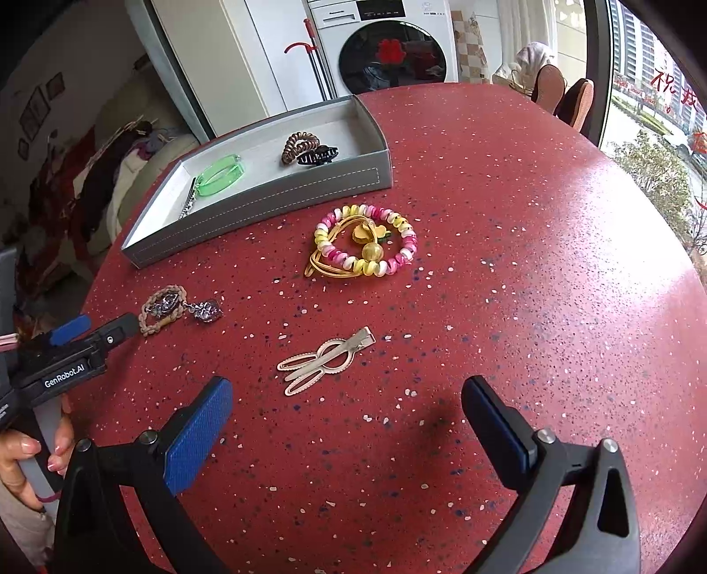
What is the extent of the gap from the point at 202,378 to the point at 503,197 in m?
0.257

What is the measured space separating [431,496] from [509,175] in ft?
0.819

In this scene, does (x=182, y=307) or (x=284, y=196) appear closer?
(x=182, y=307)

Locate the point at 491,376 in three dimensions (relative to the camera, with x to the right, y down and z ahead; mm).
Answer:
(72, 37, 118)

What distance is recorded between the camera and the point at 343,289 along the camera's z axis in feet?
0.545

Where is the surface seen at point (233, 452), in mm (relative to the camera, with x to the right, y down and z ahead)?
(-62, 84, 124)

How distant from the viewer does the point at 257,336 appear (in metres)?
0.162

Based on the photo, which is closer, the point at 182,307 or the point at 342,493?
the point at 342,493

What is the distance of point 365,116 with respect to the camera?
258mm

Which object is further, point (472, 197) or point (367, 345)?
point (472, 197)

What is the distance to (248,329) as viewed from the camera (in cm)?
16.6

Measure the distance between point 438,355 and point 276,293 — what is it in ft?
0.358

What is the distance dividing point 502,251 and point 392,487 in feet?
0.497

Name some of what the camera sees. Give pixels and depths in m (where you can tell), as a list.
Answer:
- pink-yellow bead bracelet [367,241]
- brown coil tie [301,146]
- braided rope bracelet [161,316]
- rabbit-shaped clip [327,358]: 0.141 m
- red speckled table [508,265]: 0.147 m
- green bangle [219,175]

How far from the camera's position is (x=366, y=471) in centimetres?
10.8

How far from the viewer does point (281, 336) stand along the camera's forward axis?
158 mm

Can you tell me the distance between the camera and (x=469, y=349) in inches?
5.04

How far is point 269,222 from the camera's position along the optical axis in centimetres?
22.2
